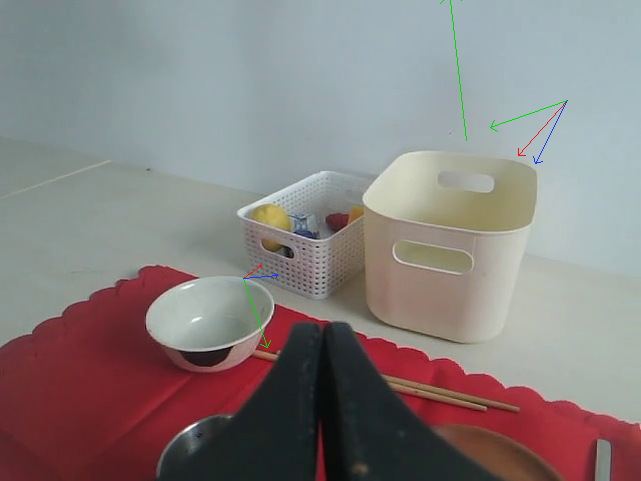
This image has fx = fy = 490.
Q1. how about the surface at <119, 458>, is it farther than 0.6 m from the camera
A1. No

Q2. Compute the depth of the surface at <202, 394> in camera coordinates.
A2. About 0.469 m

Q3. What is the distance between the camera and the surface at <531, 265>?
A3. About 0.696 m

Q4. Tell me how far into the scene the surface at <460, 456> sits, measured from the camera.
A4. About 0.067 m

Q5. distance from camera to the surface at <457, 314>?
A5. About 0.522 m

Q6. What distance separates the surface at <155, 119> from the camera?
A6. About 1.011 m

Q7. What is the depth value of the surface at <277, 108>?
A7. About 0.849 m

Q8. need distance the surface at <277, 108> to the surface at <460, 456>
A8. About 0.818 m

